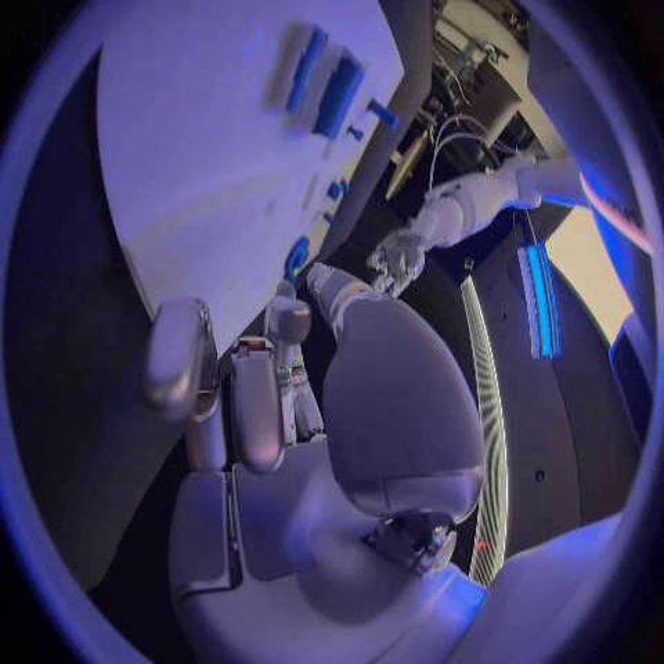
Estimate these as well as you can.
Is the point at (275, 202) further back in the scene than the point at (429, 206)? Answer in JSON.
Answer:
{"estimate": false}
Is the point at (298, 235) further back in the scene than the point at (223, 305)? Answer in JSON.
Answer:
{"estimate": true}
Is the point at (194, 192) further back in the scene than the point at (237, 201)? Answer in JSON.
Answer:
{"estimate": false}
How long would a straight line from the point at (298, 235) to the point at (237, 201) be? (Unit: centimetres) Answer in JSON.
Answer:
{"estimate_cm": 17.0}
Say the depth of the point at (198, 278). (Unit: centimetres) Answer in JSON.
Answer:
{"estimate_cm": 13.3}
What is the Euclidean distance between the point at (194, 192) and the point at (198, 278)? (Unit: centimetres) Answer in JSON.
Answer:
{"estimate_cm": 6.4}
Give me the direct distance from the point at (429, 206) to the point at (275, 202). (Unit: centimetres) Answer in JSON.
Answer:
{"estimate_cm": 31.6}
